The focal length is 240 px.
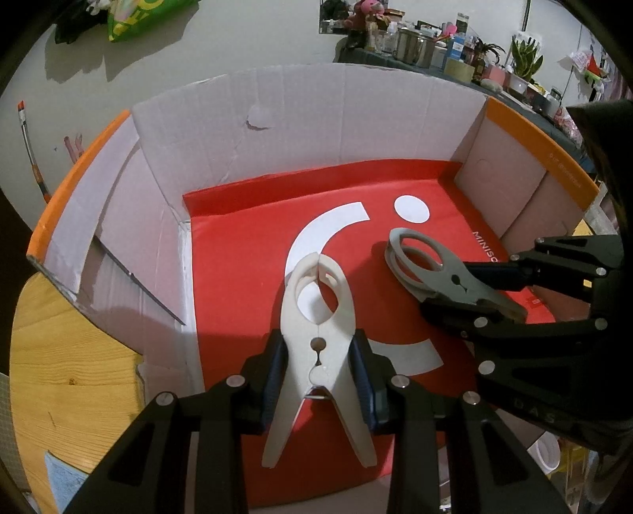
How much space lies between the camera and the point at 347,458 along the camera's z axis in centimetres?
9.9

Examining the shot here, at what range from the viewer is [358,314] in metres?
0.14

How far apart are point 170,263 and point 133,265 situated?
4.5 cm

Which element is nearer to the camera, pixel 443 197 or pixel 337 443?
pixel 337 443

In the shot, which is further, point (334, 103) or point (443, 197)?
point (443, 197)

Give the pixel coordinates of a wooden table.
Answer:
(59,356)

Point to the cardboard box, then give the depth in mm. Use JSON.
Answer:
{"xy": [336, 119], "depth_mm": 133}

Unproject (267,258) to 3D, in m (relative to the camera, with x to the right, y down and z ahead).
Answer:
(-0.031, -0.007, 0.151)

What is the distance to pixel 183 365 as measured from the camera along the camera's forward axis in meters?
0.11

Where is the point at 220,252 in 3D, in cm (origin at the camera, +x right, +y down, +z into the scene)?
(-6.3, -1.1, 15.2)

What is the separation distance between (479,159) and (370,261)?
14.4 centimetres

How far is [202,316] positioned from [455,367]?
0.16 metres

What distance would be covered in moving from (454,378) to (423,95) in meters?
0.18

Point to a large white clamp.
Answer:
(317, 316)

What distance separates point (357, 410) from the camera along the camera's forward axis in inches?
3.43

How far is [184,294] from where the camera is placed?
5.50 inches

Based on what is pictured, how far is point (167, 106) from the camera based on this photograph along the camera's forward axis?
90 millimetres

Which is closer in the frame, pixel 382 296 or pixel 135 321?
pixel 135 321

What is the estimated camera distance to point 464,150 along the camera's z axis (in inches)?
6.61

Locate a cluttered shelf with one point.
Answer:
[435, 44]

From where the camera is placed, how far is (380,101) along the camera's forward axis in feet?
0.41
